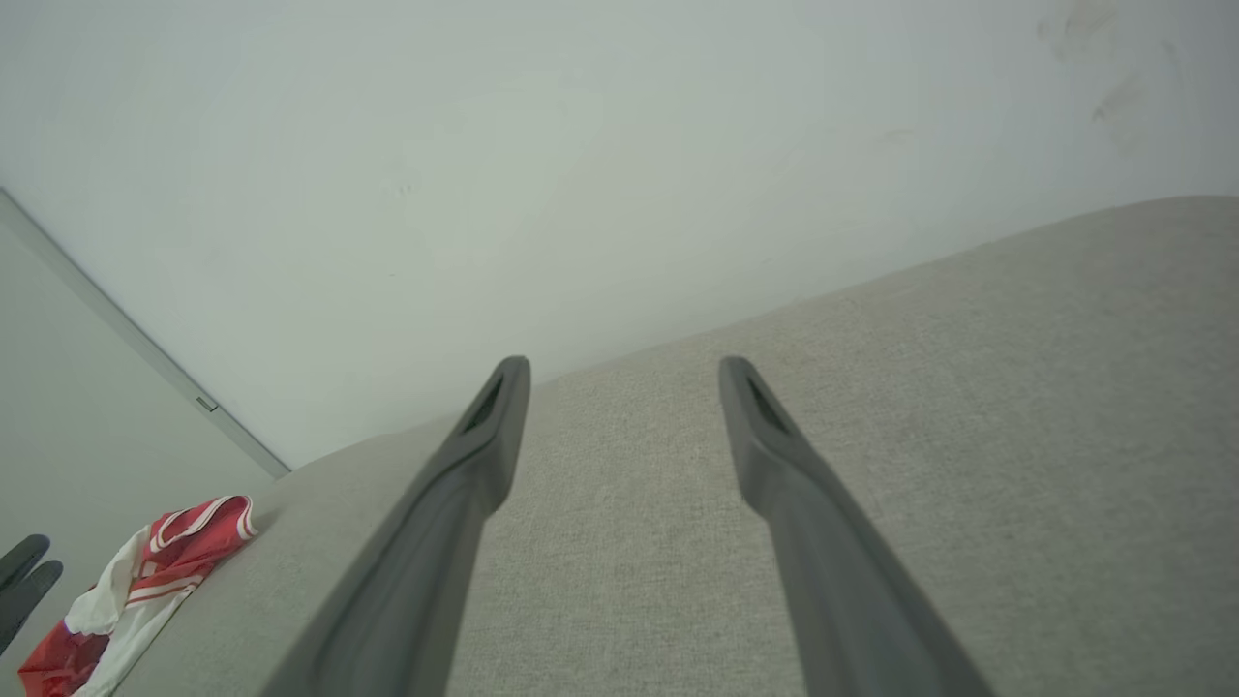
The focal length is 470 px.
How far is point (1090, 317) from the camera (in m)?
0.26
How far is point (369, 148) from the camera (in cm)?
58.5
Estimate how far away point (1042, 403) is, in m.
0.23
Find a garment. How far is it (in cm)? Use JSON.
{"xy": [208, 529], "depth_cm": 48.8}
